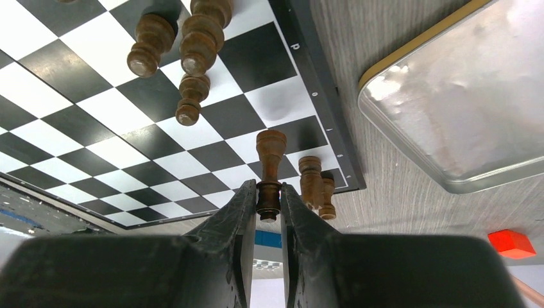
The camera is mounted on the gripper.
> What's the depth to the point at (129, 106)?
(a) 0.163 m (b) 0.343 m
(a)
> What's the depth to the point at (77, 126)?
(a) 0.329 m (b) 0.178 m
(b)
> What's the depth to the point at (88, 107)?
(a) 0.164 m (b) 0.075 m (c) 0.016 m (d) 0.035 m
(a)
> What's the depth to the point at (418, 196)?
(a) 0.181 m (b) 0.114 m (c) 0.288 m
(c)
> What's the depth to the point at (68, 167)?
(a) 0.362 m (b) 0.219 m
(b)
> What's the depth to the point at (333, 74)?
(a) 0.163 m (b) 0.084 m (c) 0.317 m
(a)
